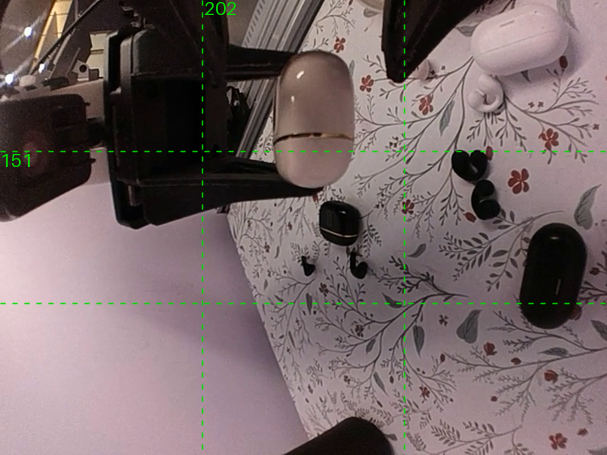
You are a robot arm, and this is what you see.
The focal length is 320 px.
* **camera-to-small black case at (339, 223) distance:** 32 cm
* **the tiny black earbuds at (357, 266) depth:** 33 cm
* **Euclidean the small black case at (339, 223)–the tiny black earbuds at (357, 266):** 5 cm
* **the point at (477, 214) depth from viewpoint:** 20 cm
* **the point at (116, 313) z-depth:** 55 cm
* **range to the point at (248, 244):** 61 cm
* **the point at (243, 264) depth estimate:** 66 cm
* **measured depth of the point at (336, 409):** 43 cm
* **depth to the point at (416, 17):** 6 cm
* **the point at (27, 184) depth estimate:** 8 cm
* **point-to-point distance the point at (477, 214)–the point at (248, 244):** 47 cm
